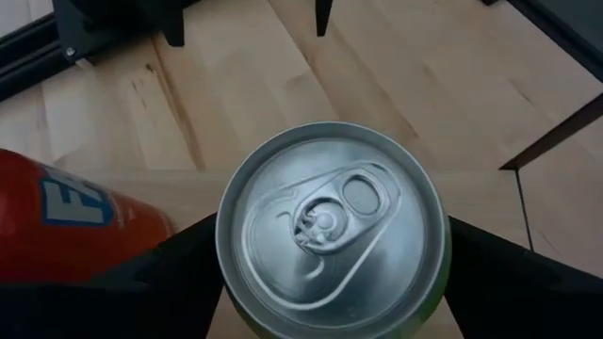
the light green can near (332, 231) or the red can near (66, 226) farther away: red can
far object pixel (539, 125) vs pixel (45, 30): pixel (45, 30)
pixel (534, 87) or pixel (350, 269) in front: pixel (350, 269)
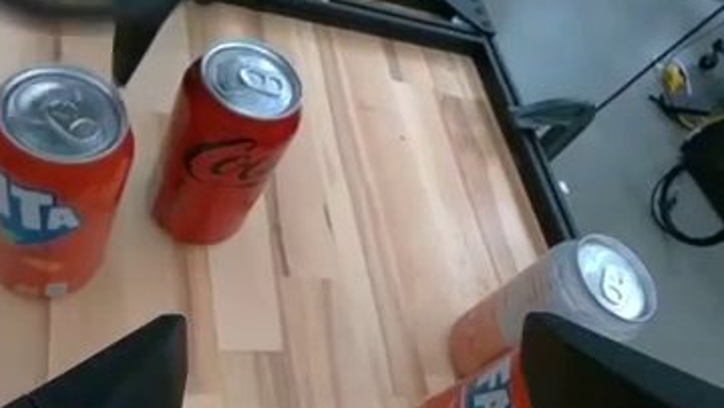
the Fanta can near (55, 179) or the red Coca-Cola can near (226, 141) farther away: red Coca-Cola can
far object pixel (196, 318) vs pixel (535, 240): pixel (535, 240)
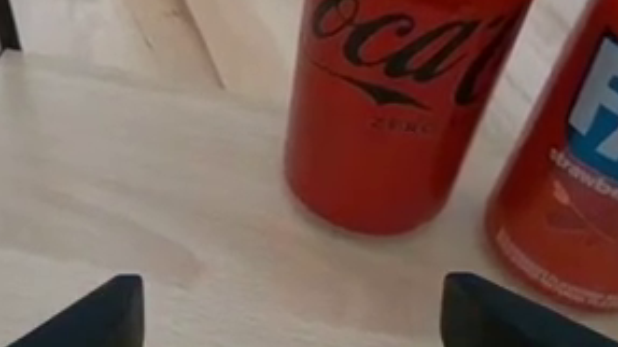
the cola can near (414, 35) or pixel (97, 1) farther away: pixel (97, 1)
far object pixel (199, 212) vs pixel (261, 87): pixel (261, 87)
